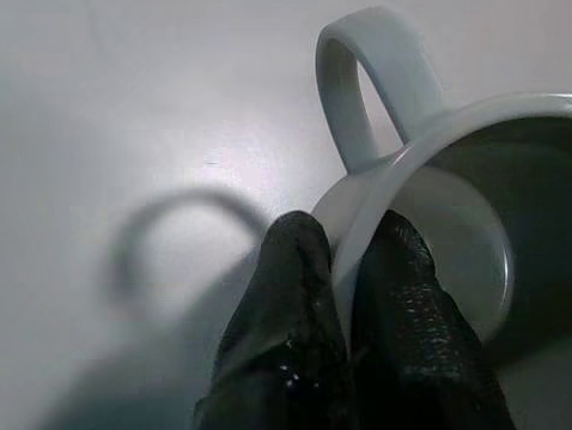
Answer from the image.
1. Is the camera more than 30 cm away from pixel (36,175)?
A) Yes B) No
B
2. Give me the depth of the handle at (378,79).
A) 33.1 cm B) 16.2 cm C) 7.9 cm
C
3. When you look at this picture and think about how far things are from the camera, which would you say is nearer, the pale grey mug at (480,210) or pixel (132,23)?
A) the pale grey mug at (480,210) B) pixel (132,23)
A
